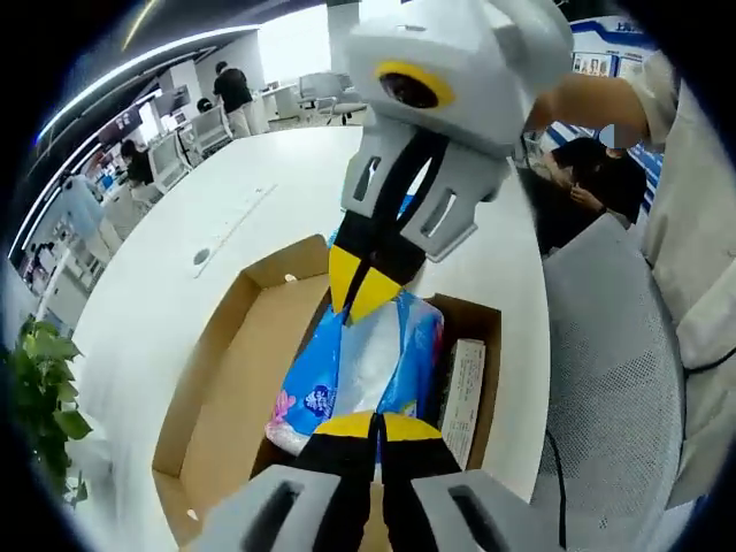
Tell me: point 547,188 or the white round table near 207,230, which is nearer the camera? the white round table near 207,230
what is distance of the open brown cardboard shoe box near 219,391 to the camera 21.1 cm
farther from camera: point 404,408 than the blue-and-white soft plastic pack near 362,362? no
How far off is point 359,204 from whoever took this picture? 12.3 cm
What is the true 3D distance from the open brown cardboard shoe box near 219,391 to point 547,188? 131.6 cm
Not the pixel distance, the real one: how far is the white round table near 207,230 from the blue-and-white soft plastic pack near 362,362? 49.0 cm
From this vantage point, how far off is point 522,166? 90.4 cm
